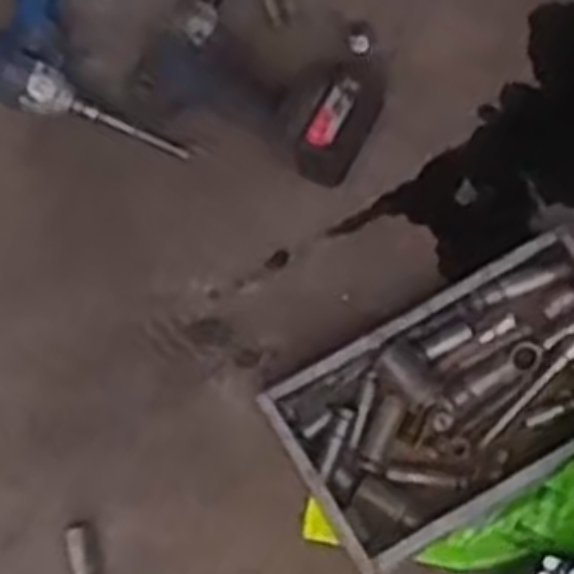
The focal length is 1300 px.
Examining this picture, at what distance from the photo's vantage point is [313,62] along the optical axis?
4.574 feet

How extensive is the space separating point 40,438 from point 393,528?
14.14 inches

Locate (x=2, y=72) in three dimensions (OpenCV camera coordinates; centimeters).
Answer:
(-29.2, -21.9, 135.5)

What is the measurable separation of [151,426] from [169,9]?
45.7 cm

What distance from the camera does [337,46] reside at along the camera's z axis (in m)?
1.410

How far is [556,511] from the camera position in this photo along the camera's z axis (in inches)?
48.80

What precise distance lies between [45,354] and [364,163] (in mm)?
383

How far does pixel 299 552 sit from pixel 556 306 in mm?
345

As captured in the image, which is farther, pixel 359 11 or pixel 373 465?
pixel 359 11

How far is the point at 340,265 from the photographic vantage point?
4.335ft

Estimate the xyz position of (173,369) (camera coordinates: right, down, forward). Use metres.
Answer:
(-0.114, 0.083, 1.307)

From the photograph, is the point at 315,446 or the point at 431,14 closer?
the point at 315,446

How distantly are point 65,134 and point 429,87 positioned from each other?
38.6 centimetres

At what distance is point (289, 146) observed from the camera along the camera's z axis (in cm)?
135.0

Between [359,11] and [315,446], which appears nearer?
[315,446]

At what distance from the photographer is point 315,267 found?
1326mm

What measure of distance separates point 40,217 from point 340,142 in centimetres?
32.9

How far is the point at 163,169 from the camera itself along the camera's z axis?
4.479 feet

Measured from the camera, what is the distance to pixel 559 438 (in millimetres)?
1229

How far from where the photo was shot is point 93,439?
1.284 m

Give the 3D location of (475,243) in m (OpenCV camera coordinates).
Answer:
(0.191, -0.044, 1.323)
